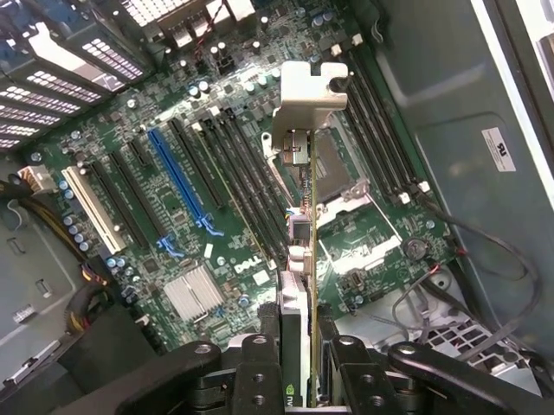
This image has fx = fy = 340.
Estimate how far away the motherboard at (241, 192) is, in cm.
31.8
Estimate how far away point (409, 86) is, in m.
0.284
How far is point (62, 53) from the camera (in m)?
0.206
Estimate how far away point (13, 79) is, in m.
0.204
